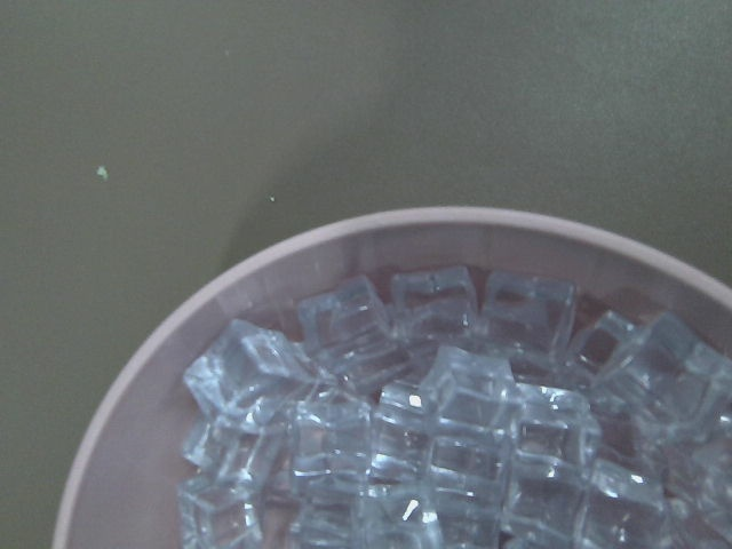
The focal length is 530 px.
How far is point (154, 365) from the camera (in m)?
0.14
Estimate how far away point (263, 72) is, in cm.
23.1
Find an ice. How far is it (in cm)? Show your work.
Pixel: (217, 509)
Edge pixels: (180, 512), (255, 512)
Apparent size = 255 - 180 = 75 px
Actual size ≈ 2.4 cm
Distance = focal length · actual size / apparent size = 530 · 2.4 / 75 = 17.0 cm
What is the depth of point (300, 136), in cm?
22.8
